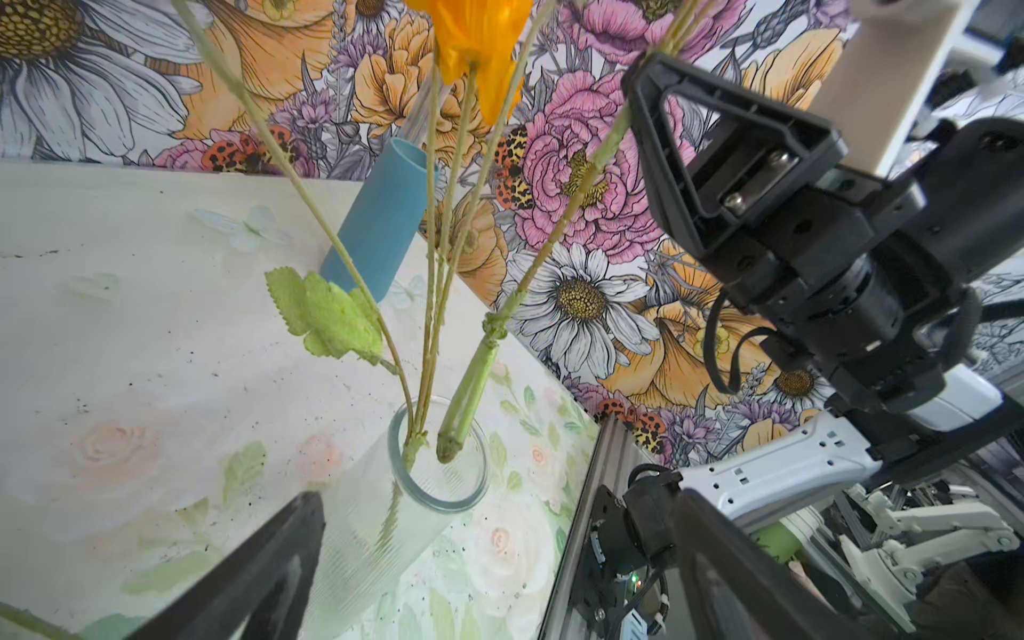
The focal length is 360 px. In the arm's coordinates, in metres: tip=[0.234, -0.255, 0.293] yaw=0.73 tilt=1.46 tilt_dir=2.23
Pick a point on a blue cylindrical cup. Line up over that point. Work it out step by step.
Blue cylindrical cup: pixel (382, 222)
Where the gripper would land: below the image
Error right in the image ≈ -0.075 m
Error up in the image ≈ 0.392 m
Image right, in the arm's axes = (cos(yaw), sin(yaw)) = (cos(0.73), sin(0.73)) = (0.745, 0.667)
Image up, in the arm's axes = (-sin(yaw), cos(yaw)) = (-0.667, 0.745)
Move = error right × image right + error up × image up = -0.075 × (0.745, 0.667) + 0.392 × (-0.667, 0.745) = (-0.317, 0.242) m
Target = tip + move = (0.234, -0.255) + (-0.317, 0.242) = (-0.083, -0.013) m
Distance to move = √((-0.317)² + 0.242²) = 0.399 m
Lined up already (within 0.02 m)? 0.399 ≥ 0.02, so no
